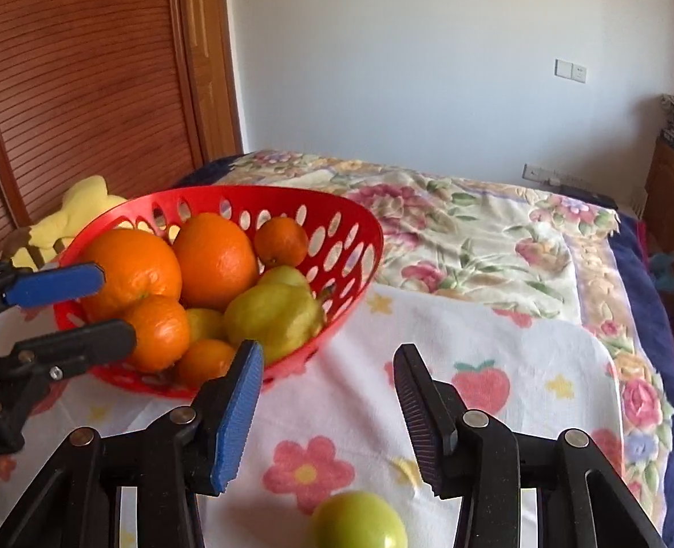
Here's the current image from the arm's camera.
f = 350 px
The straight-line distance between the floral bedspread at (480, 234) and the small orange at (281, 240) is 75 centimetres.
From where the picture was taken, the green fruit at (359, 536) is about 13 centimetres away.
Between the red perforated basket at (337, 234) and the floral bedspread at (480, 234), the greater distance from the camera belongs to the floral bedspread.
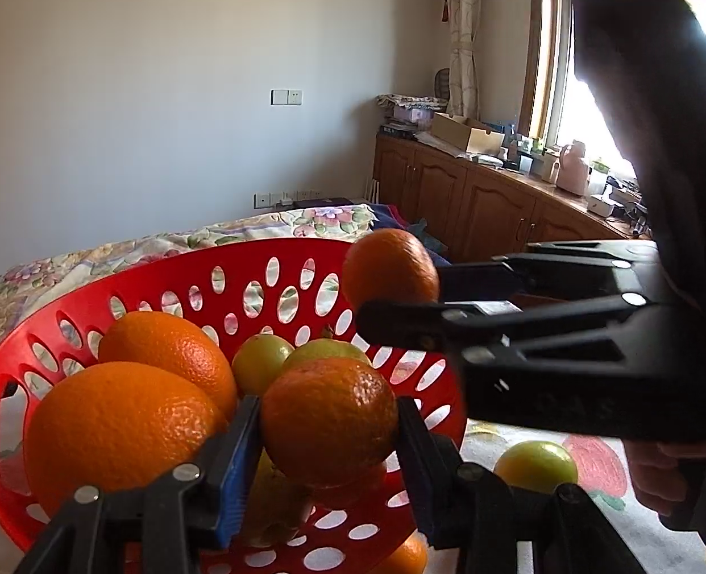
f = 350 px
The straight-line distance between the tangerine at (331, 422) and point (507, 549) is 6 centimetres.
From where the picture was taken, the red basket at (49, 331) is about 15 centimetres away.
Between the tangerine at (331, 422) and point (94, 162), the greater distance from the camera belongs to point (94, 162).
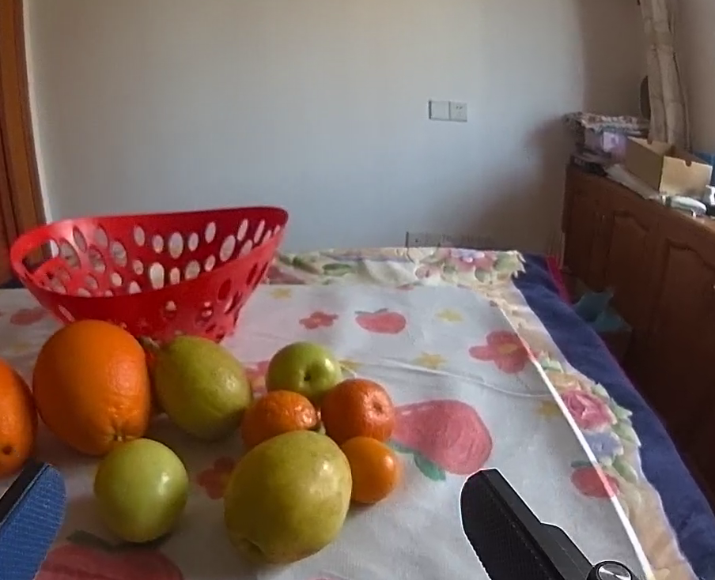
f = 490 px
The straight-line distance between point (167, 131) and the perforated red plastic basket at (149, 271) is 179 centimetres.
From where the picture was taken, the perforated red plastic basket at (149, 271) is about 48 centimetres away.
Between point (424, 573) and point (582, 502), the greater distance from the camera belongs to point (582, 502).
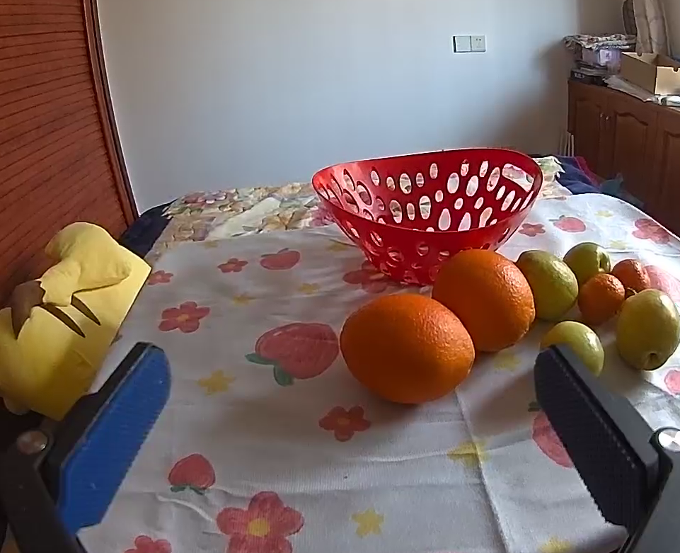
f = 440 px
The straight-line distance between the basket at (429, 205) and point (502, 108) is 187 centimetres.
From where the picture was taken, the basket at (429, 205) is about 55 centimetres away.
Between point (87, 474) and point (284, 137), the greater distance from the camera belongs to point (284, 137).
